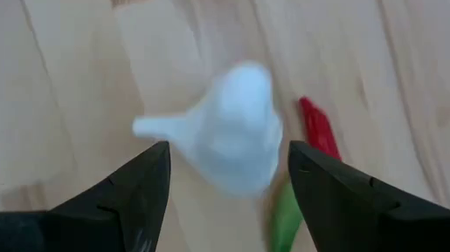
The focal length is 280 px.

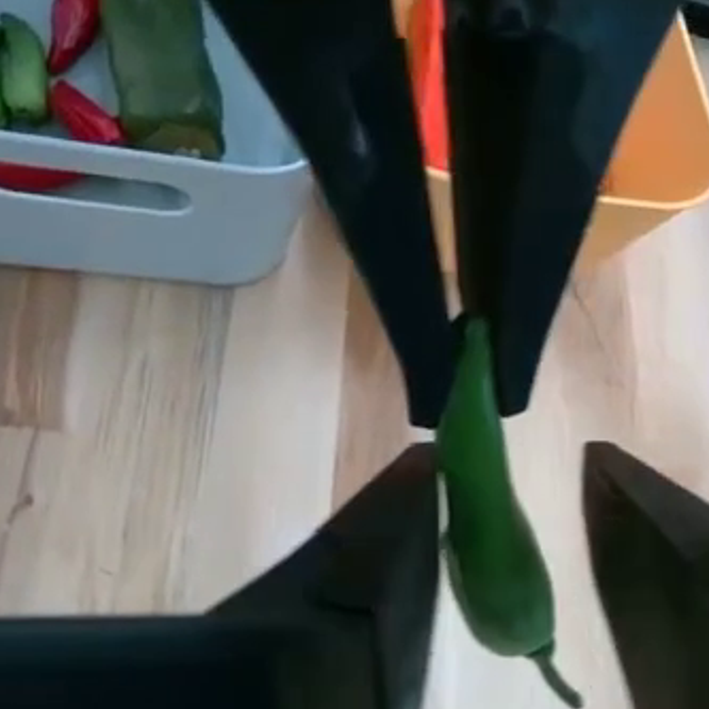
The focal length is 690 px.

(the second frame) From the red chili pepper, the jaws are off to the right as seen in the photo.
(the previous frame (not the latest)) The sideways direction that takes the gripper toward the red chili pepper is right.
